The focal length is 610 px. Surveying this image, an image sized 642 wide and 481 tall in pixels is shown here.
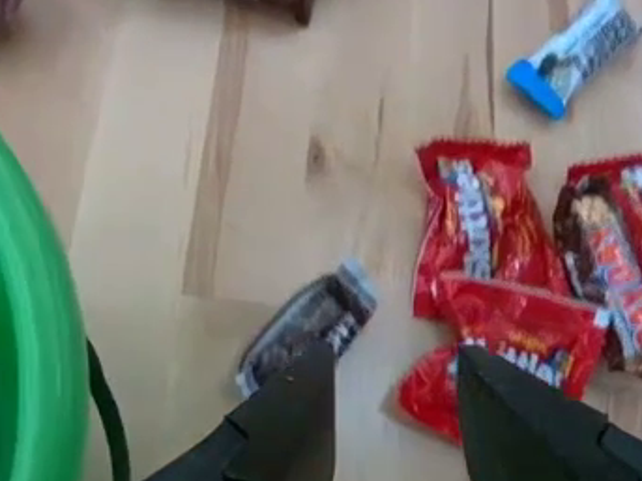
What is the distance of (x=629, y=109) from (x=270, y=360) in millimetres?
227

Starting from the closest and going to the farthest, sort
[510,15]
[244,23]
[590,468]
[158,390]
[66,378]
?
[590,468] → [66,378] → [158,390] → [244,23] → [510,15]

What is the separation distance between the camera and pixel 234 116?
26.5 centimetres

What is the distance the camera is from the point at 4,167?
4.09 inches

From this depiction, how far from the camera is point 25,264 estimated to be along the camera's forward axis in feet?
0.327

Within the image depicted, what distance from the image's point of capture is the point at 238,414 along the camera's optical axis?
0.075 meters

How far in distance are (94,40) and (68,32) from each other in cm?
1.1

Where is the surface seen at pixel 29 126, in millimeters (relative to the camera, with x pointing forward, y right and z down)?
(247, -116, -45)

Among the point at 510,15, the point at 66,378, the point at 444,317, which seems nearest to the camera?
the point at 66,378

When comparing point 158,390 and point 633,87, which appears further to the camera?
point 633,87

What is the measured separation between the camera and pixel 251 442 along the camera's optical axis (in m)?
0.068

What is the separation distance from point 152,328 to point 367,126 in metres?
0.128

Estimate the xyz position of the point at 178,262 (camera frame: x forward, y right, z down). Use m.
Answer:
(0.240, -0.056, 0.009)

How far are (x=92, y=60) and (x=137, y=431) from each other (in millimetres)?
153

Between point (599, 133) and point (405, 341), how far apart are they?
0.151 m

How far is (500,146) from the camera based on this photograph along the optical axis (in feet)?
0.887

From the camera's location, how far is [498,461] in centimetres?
8.2

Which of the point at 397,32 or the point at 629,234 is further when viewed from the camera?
the point at 397,32

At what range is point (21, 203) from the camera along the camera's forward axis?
0.337ft

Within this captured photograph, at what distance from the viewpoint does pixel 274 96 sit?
27.2cm

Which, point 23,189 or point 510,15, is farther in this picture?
point 510,15

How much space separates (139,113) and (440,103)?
13.6 centimetres

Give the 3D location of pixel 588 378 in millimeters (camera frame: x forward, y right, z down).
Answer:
(247, 112, 58)
